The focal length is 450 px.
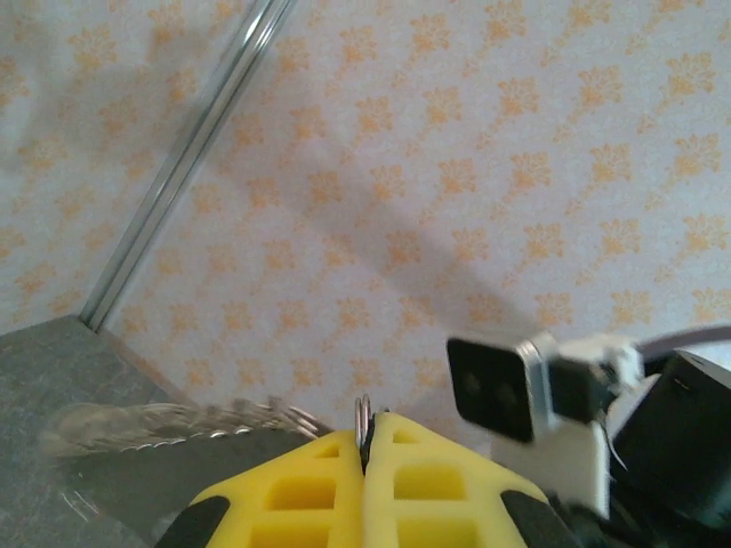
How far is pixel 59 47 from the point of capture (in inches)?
16.33

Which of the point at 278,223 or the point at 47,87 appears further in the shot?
the point at 278,223

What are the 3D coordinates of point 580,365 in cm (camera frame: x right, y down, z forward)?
(8.4, 3.4, 16.9)

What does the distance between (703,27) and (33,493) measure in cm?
90.1

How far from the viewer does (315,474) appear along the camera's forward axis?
71 mm

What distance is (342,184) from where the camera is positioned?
640 mm

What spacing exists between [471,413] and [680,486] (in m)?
0.10

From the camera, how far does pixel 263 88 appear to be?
0.64m

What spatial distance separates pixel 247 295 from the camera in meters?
0.70

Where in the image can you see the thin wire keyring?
(364, 409)

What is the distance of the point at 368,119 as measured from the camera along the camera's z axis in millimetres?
617

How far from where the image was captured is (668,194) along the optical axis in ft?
1.80

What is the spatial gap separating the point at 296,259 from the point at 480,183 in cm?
28.5

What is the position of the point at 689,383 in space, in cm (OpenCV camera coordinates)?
(15.1, 4.9, 20.4)

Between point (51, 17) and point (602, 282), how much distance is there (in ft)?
2.18

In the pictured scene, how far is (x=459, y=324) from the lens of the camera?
2.093ft

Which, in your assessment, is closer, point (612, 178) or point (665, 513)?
point (665, 513)

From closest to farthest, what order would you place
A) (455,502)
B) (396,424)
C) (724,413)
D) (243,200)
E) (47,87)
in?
1. (455,502)
2. (396,424)
3. (724,413)
4. (47,87)
5. (243,200)
